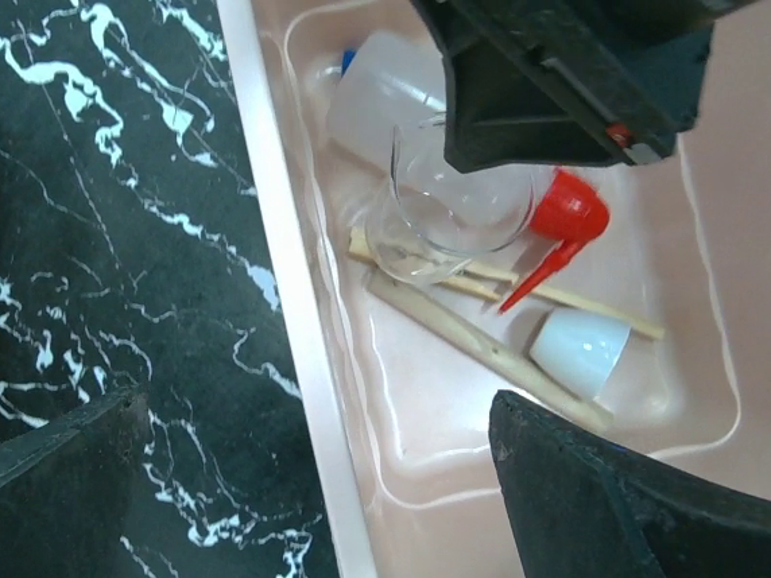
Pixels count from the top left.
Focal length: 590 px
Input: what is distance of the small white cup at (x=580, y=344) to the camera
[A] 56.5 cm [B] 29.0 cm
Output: [B]
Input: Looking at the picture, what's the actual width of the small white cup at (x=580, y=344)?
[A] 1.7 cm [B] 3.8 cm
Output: [B]
